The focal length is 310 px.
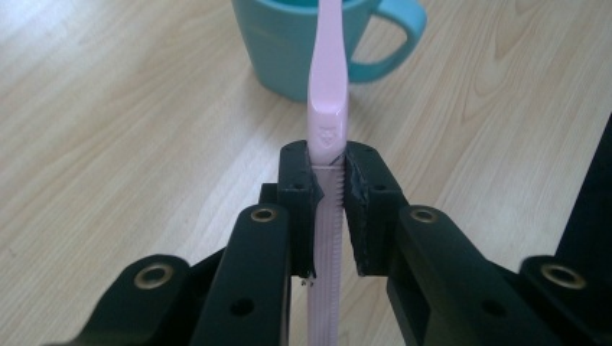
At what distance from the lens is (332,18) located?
91 millimetres

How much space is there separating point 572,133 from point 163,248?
32.2cm

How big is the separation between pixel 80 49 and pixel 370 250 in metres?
0.280

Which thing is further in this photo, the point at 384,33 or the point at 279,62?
the point at 384,33

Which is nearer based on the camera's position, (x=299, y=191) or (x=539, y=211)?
(x=299, y=191)

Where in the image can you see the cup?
[311,43]

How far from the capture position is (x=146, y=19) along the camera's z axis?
0.256 metres

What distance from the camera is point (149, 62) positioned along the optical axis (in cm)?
24.5

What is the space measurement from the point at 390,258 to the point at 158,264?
2.20 inches

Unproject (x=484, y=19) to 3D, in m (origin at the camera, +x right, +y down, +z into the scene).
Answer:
(0.158, -0.137, 0.276)

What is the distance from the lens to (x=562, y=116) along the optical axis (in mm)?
253

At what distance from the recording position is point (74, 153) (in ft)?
0.729

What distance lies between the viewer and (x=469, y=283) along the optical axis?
0.055 m

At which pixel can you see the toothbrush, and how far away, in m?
(328, 108), 0.086 m

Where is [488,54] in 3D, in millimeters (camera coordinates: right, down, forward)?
(156, -102, 266)

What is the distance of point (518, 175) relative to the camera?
23.8 centimetres

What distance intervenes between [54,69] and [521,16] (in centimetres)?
39.5

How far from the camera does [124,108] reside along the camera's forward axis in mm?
234

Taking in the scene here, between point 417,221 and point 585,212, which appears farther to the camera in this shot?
point 585,212
